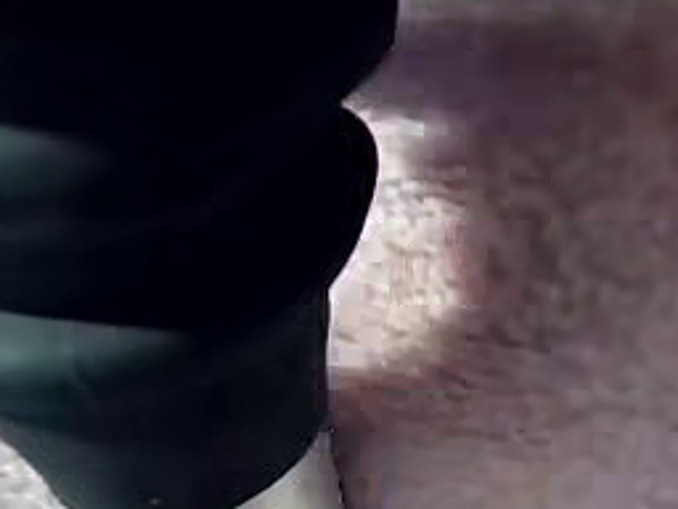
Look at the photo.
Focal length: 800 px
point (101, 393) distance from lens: 6.0 cm
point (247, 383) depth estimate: 6.1 cm
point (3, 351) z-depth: 6.0 cm
